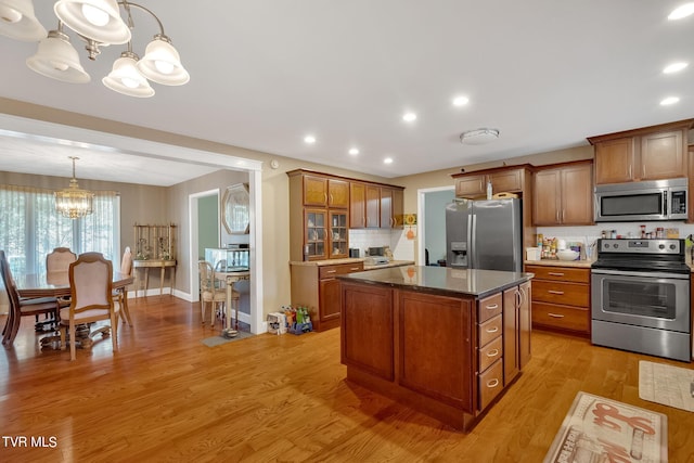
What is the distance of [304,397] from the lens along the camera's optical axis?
2.56 m

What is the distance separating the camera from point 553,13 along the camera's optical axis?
168 cm

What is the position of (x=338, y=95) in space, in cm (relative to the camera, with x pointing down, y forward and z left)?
(-112, 265, 7)

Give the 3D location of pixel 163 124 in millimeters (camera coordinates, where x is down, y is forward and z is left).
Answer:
(-1093, 3262, 1871)

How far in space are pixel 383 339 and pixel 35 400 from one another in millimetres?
2820

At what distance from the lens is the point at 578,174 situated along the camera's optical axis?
4.07 meters

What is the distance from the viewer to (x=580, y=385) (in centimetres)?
269

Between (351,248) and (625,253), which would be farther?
(351,248)

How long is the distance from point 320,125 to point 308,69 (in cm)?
111

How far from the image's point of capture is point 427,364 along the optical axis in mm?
2283

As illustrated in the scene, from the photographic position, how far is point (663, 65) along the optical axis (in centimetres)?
220

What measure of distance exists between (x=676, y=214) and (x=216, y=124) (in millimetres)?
4911

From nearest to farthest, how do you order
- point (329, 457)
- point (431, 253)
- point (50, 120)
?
1. point (329, 457)
2. point (50, 120)
3. point (431, 253)

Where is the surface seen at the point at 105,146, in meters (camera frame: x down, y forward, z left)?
(-0.82, 3.12, 2.35)

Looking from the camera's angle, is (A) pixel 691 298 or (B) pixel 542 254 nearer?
(A) pixel 691 298

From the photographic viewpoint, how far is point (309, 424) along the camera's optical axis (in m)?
2.20

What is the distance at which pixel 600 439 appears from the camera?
1.99 m

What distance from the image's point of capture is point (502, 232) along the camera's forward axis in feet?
13.9

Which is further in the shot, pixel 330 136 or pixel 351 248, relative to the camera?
pixel 351 248

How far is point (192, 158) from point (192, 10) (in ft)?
7.59

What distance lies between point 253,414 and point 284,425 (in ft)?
0.96

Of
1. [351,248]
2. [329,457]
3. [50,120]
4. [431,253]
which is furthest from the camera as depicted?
[431,253]

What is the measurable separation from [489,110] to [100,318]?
470 centimetres
